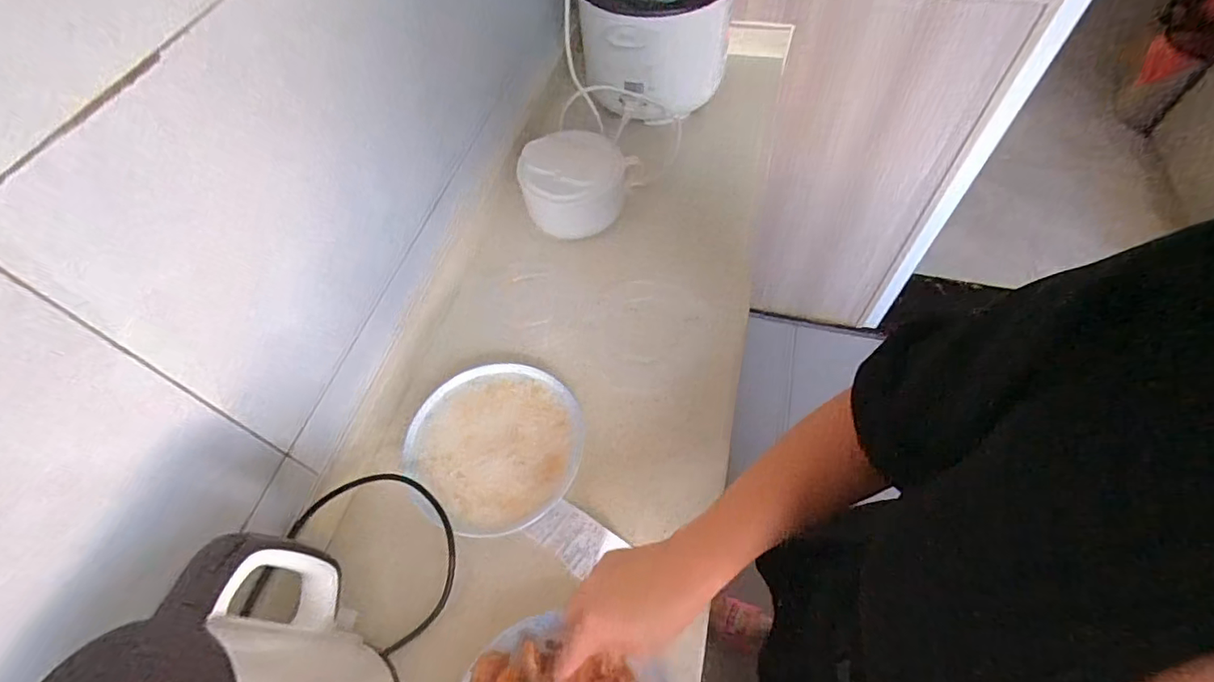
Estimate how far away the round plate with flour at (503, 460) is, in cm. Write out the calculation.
Edges: (402, 450), (582, 450)
True size ~ 19.9 cm
Apparent size = 582 - 402 = 180 px
Focal length ~ 540 px
Depth = focal length * true size / apparent size = 540 * 19.9 / 180 = 59.7 cm
